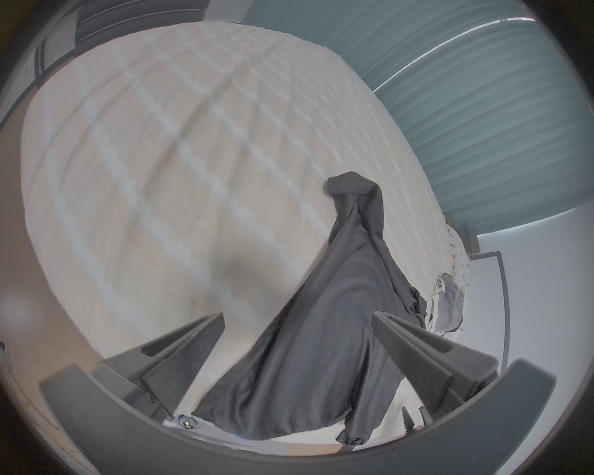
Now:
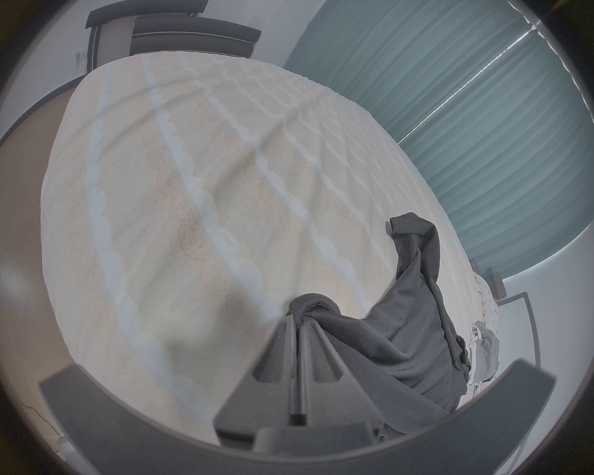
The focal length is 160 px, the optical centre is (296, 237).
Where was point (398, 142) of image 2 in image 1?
[374, 89]
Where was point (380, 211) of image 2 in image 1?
[319, 171]
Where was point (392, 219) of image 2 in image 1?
[329, 179]
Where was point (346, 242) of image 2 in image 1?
[268, 209]
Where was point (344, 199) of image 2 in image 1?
[272, 166]
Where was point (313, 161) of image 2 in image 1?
[241, 132]
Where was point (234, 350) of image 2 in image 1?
[176, 303]
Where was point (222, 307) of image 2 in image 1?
[163, 276]
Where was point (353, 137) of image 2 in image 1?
[304, 90]
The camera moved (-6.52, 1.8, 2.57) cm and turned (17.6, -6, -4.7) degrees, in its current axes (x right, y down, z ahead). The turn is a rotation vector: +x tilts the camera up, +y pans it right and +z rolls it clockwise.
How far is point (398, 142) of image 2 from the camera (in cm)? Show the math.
Same point in image 1: (374, 89)
Lens distortion: too large to triangulate
Estimated depth ≈ 113.6 cm
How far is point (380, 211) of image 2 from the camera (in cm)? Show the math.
Same point in image 1: (319, 171)
Lens distortion: too large to triangulate
Estimated depth ≈ 23.9 cm
